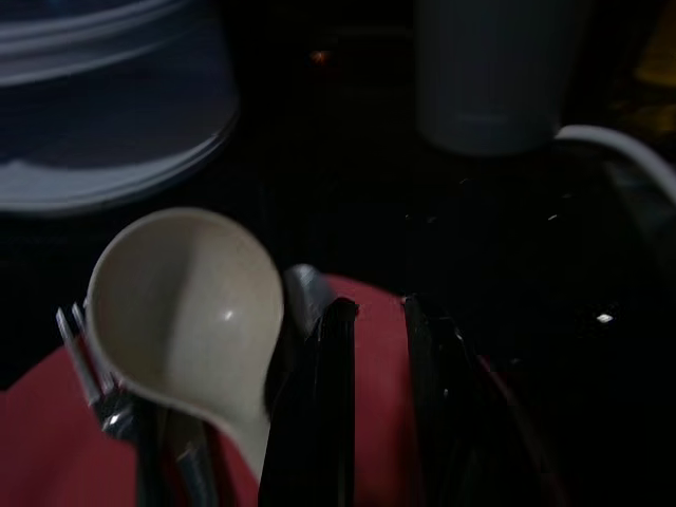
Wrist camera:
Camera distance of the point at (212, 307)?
19.4 cm

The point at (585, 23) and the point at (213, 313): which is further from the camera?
the point at (585, 23)

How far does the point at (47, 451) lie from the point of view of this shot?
16.7 cm

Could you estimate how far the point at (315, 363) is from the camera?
7.9 cm

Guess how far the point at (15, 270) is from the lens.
26.1 cm

